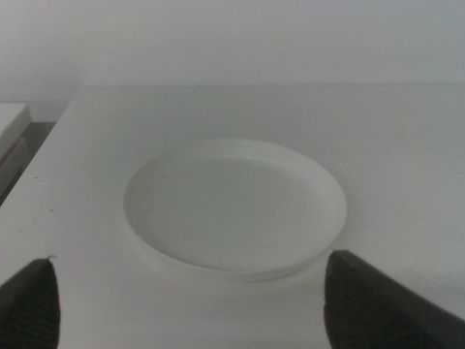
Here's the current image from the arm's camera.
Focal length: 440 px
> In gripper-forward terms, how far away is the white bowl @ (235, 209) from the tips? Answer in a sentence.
Ignoring sideways offset, the white bowl is ahead of the fingertips along the tool axis by 24.6 centimetres.
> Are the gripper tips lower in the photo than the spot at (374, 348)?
No.
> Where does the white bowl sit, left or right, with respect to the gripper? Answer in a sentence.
Measured against the claw, the white bowl lies right.
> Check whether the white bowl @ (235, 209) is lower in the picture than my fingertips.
No.
